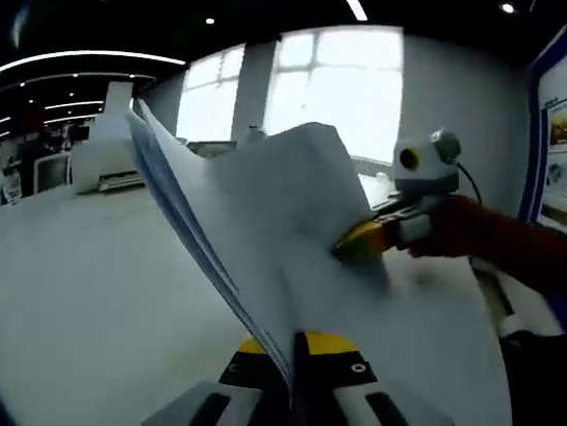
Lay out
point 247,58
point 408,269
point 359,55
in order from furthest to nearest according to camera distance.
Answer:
point 247,58, point 359,55, point 408,269

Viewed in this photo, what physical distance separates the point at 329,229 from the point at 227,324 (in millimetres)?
112

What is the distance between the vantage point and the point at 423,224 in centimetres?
17.9

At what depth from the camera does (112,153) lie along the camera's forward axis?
1.630ft

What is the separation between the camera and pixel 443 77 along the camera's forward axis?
149.7cm

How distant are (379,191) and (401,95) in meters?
1.618

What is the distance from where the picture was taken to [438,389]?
81 millimetres

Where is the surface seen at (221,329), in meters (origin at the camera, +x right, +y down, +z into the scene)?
(-0.045, 0.082, 0.136)

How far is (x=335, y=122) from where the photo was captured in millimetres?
2322

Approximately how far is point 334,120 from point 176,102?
135.86 inches

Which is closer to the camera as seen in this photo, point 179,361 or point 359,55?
point 179,361

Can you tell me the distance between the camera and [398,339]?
0.440 ft

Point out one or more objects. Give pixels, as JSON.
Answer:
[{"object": "broad white table", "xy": [75, 322]}]

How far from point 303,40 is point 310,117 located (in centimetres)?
121.2

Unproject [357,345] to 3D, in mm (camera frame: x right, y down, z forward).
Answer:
(53, 94, 130)

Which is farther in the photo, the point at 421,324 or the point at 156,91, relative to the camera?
the point at 156,91

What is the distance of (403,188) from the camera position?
0.238 meters

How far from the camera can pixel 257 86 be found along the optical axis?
273.0 centimetres
